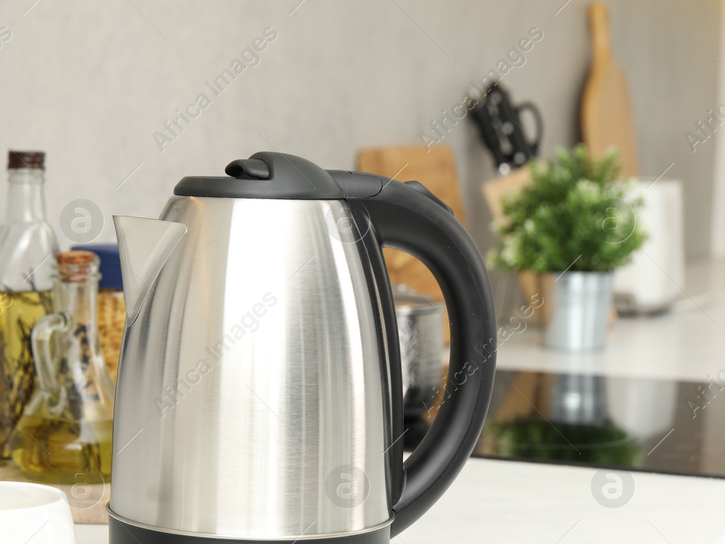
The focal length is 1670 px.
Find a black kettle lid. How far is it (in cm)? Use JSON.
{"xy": [266, 180], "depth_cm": 82.8}
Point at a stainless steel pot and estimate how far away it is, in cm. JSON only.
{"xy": [419, 350], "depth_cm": 125.4}
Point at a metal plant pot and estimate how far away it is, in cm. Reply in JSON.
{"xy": [579, 309], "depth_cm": 175.0}
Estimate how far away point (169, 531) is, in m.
0.83
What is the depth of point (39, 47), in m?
1.24
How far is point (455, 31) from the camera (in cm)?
189.3
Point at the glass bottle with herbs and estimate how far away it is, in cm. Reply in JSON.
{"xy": [16, 297], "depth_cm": 111.8}
